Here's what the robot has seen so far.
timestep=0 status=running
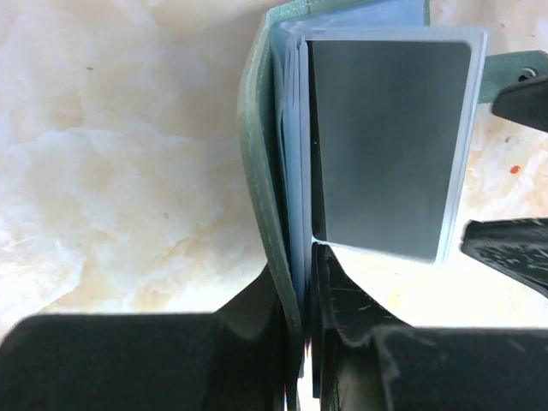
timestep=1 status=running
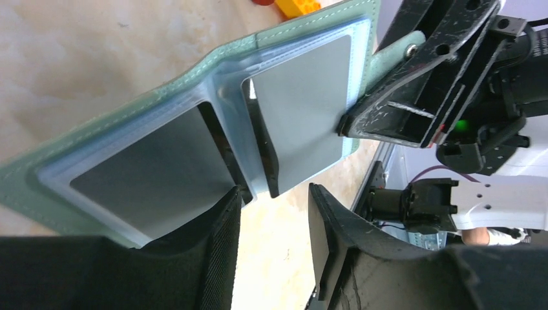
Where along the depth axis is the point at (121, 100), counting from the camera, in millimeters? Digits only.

170

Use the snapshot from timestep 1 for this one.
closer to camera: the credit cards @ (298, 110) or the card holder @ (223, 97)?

card holder

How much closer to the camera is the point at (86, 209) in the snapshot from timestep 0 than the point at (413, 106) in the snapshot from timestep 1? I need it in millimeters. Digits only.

47

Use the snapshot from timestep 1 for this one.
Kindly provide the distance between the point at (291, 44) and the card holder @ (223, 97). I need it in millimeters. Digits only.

33

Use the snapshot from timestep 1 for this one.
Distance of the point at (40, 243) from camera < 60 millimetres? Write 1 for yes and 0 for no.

1

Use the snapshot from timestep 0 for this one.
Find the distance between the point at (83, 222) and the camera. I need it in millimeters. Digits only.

139

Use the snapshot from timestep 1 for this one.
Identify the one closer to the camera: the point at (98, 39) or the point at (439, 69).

point at (98, 39)

